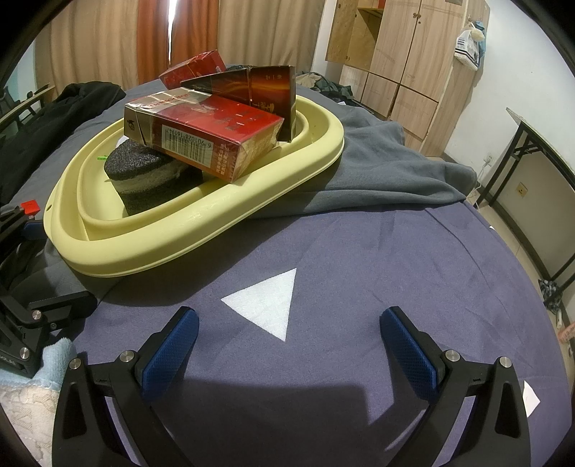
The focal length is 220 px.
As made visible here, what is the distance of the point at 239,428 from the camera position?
72mm

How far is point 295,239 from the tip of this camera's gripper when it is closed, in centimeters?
4.3

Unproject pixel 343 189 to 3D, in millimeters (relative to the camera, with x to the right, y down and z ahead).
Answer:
(44, -40, 163)

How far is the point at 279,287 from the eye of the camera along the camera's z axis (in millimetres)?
124

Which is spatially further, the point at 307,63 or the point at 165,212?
the point at 307,63

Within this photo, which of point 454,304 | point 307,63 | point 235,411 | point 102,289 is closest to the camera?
point 235,411

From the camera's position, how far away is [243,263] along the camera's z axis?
0.432ft

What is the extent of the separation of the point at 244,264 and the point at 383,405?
0.375ft

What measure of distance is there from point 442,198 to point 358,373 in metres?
0.186

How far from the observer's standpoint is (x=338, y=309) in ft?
0.389

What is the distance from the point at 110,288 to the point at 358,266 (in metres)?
0.163

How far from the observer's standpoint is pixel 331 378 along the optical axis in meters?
0.093

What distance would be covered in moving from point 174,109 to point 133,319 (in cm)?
12.3

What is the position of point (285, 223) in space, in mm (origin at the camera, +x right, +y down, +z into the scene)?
(-1, -13, 157)

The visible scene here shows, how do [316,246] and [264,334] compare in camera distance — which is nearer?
[264,334]

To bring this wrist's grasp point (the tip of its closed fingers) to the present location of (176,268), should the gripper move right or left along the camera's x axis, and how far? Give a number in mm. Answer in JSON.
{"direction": "left", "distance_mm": 69}

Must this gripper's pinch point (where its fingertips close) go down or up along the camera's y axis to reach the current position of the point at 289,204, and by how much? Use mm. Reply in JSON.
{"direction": "up", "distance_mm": 64}

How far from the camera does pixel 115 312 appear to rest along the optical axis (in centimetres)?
9.8

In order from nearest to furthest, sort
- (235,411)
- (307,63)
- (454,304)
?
1. (235,411)
2. (454,304)
3. (307,63)

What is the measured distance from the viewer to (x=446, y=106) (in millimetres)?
971

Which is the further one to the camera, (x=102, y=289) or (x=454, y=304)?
(x=454, y=304)

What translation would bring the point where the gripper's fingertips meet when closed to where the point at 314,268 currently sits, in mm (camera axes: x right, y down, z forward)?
(16, -21, 5)

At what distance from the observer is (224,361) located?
3.69 inches

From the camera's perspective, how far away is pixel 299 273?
131 mm

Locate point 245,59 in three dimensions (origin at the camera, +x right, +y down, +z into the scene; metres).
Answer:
(-0.266, -1.178, 1.046)

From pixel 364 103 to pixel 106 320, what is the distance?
2.022 m

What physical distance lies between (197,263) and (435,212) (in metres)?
0.210
